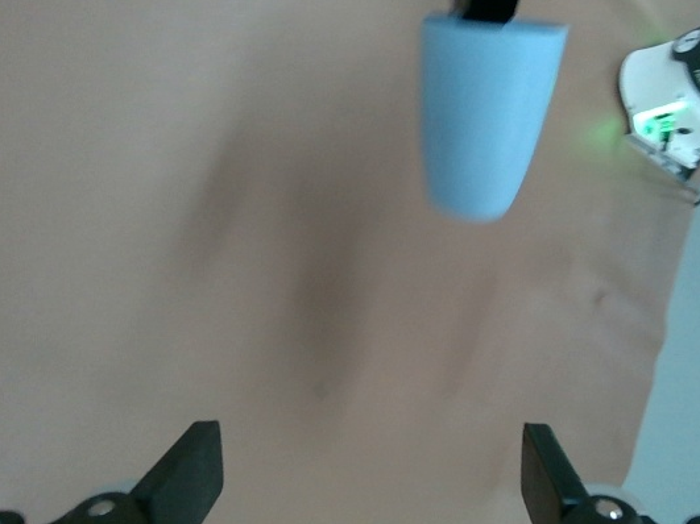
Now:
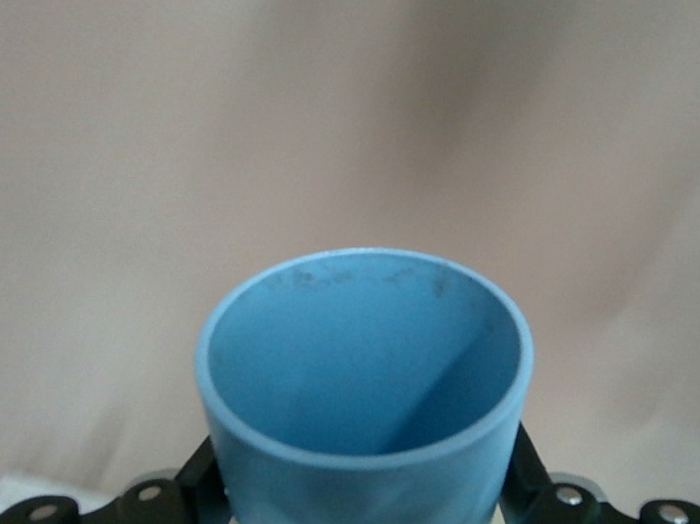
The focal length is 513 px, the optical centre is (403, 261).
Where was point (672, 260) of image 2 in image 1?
[493, 346]
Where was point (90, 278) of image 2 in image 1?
[26, 370]
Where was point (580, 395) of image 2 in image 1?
[442, 462]
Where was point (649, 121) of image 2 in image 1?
[459, 248]
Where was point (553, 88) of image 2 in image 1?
[392, 226]
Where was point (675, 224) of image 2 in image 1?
[490, 319]
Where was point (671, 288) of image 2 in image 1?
[497, 368]
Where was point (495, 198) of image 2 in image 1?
[358, 301]
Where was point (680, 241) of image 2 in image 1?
[496, 332]
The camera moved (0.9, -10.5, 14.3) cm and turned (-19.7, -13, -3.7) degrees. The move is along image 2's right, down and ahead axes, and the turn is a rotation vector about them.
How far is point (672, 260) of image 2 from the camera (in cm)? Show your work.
Match in image 1: (493, 346)
Lens distortion: small
Corrected for the turn = (493, 346) rotated by (19.7, 13, 3.7) degrees = (621, 177)
Parallax in y = 177 - 260 = -83 px
Pixels from centre = 177 - 261 = -84 px
Depth = (focal length * move down - pixels from centre * move ahead) / parallax = (513 * (-10.5) - (-84) * 14.3) / (-83) = (-5386.5 - (-1201.2)) / (-83) = -4185.3 / (-83) = 50.4 cm
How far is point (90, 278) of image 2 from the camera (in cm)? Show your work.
Match in image 1: (26, 370)
Lens distortion: small
Corrected for the turn = (26, 370) rotated by (19.7, 13, 3.7) degrees = (184, 171)
Parallax in y = 171 - 278 = -107 px
Pixels from centre = 171 - 261 = -90 px
Depth = (focal length * move down - pixels from centre * move ahead) / parallax = (513 * (-10.5) - (-90) * 14.3) / (-107) = (-5386.5 - (-1287)) / (-107) = -4099.5 / (-107) = 38.3 cm
